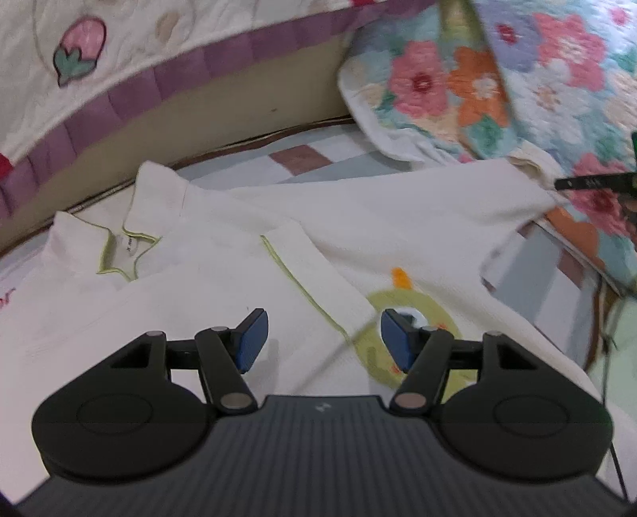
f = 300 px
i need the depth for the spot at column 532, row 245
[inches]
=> Approximately 12.4 in.
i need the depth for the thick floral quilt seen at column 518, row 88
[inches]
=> Approximately 15.1 in.
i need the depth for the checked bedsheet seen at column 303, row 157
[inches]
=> Approximately 14.5 in.
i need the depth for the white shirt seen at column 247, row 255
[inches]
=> Approximately 9.4 in.
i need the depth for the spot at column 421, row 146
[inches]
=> Approximately 15.7 in.
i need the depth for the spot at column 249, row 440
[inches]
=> Approximately 1.9 in.
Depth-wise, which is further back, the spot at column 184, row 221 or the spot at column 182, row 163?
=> The spot at column 182, row 163 is the farther one.
